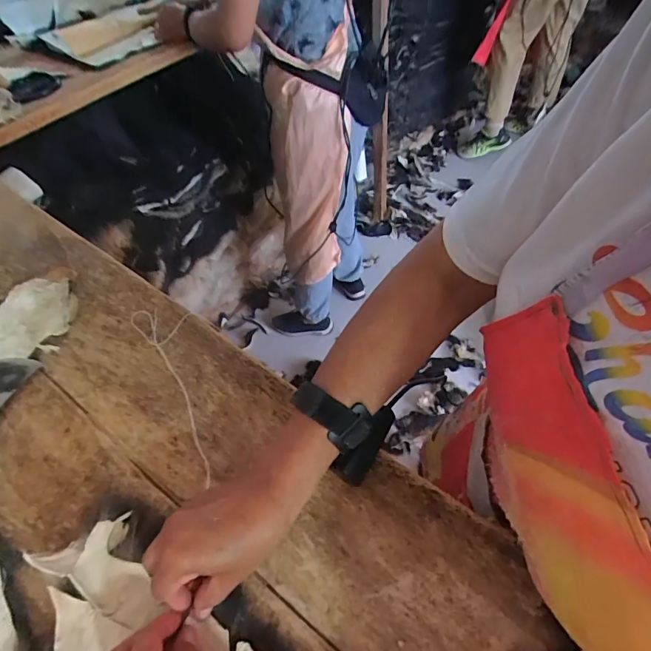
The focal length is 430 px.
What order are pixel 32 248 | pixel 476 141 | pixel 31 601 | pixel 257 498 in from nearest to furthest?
pixel 257 498
pixel 31 601
pixel 32 248
pixel 476 141

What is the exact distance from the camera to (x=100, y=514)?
0.367 meters

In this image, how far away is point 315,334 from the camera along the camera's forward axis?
4.901 feet

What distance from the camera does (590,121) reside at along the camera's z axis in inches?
8.23

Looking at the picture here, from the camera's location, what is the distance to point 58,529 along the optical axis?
380 millimetres

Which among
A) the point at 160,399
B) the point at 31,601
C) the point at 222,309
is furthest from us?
the point at 222,309

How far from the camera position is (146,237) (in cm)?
114.5

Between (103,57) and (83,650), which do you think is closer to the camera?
(83,650)

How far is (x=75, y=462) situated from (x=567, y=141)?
46.7 centimetres

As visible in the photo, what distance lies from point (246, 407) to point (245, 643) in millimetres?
191

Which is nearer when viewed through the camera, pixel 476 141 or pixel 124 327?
pixel 124 327

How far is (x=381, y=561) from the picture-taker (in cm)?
34.7

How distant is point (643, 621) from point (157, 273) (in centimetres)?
121.7

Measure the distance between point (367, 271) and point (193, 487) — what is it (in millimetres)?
1300

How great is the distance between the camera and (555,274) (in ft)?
0.745

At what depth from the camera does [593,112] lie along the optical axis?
0.684 feet

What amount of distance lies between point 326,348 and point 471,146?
110.3cm

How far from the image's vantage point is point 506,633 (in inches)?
12.24

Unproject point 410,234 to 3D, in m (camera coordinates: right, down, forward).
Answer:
(0.342, -0.369, 1.740)

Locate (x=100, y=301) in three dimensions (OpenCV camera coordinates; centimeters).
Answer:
(-27.5, -2.9, 52.6)

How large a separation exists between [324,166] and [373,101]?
0.600 feet

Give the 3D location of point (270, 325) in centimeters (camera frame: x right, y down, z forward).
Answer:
(-19.9, 0.1, 155.6)

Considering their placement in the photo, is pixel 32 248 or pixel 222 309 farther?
pixel 222 309
